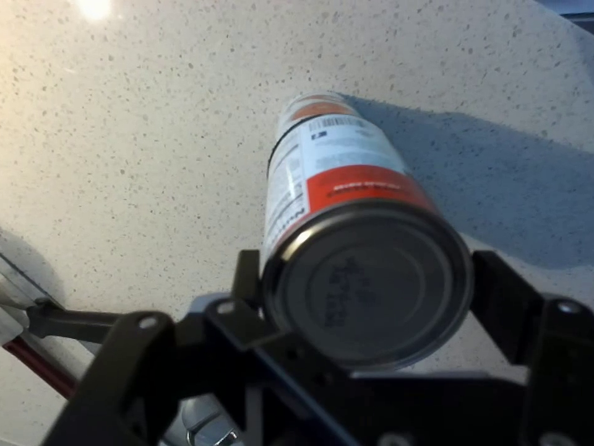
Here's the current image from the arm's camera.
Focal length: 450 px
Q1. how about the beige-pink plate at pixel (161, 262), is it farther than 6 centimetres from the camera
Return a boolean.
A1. not in frame

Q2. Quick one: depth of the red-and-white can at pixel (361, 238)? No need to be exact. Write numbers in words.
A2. fifteen centimetres

